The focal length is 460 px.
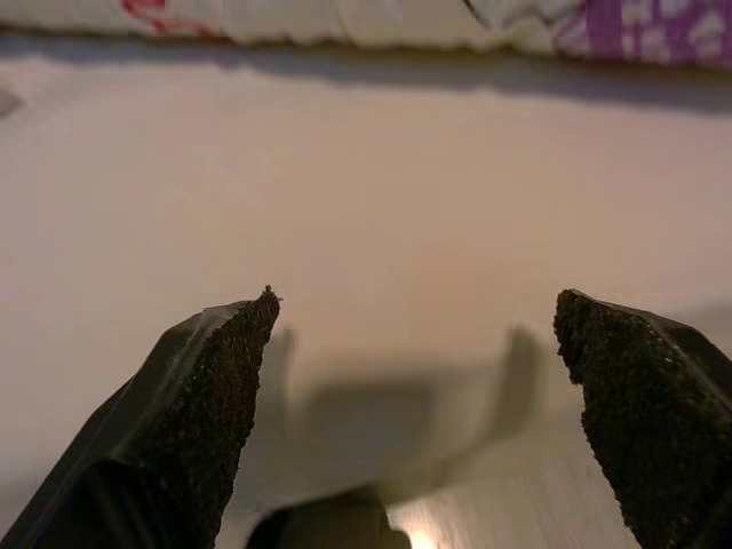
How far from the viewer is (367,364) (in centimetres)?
13.7

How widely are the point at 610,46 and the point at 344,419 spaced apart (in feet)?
0.517

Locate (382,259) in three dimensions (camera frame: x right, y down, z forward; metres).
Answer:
(0.004, -0.004, 0.142)

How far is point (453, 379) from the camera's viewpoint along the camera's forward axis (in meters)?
0.138

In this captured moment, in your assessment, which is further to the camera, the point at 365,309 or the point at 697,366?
the point at 365,309

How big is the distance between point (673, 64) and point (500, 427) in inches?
5.68

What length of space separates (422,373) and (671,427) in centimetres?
7.7

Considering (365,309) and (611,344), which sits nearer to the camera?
(611,344)

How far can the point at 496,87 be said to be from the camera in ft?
0.552

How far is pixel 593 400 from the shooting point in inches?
3.62

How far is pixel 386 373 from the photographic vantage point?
0.451ft

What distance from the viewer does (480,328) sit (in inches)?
5.43

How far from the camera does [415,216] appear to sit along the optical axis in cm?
14.8

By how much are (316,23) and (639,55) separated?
11.8cm

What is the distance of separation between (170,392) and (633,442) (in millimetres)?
74

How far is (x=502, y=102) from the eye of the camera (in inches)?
6.52

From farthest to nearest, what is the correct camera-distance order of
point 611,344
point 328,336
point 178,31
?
point 178,31
point 328,336
point 611,344

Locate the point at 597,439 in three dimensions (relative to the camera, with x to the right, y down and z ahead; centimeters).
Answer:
(4.4, 3.3, 8.9)

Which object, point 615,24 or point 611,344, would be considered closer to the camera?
point 611,344

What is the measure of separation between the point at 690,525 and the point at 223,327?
75 millimetres

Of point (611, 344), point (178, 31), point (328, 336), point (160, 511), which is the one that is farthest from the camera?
point (178, 31)

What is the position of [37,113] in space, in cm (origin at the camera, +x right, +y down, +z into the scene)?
(-12.2, -5.8, 16.8)

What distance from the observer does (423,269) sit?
14.2 centimetres
